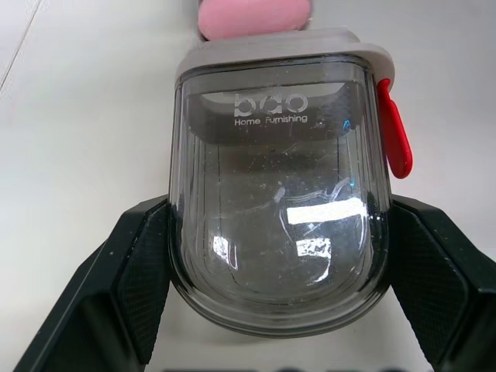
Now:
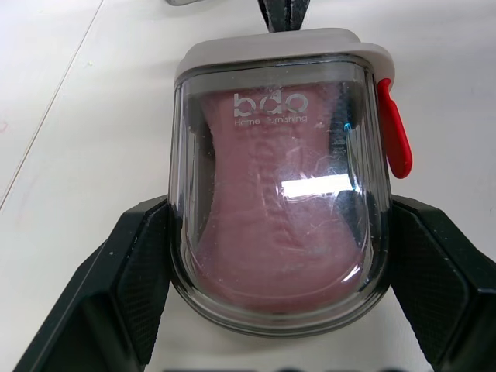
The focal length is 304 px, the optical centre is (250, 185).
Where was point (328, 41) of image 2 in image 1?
moved
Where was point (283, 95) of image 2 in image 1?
moved
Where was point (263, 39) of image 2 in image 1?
moved
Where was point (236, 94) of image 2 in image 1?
moved
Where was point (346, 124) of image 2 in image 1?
moved
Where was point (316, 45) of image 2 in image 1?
moved
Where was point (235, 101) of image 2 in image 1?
moved
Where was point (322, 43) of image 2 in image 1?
moved
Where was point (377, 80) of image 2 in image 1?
on the gripper
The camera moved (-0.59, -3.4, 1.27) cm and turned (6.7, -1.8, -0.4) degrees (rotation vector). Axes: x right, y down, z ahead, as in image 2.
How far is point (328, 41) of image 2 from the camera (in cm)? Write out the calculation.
In image 1: it moved, so can't triangulate
Depth ≈ 8.9 cm
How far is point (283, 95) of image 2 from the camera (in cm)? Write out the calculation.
In image 1: it moved, so can't triangulate
Depth ≈ 8.6 cm
